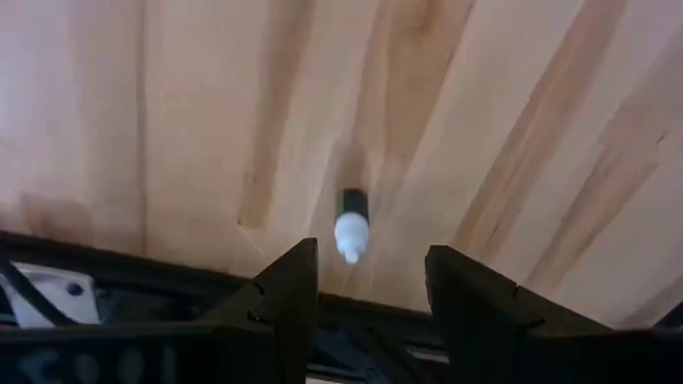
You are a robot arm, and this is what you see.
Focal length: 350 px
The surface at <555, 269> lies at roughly 23.6 centimetres from the camera.
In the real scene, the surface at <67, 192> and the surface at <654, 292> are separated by 39.8 centimetres, point to point.
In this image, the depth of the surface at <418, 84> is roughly 16.8 centimetres.
